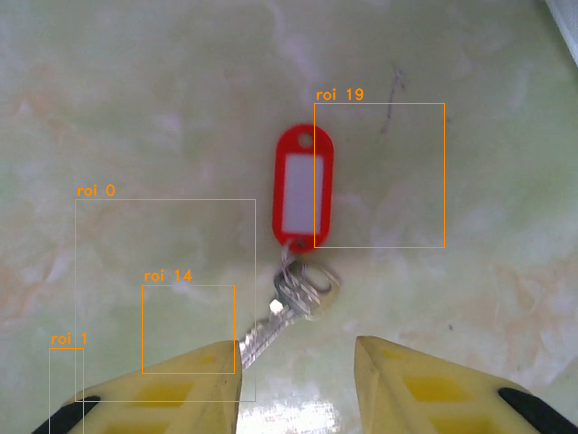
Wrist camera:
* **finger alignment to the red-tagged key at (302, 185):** right by 0 inches / up by 1 inch
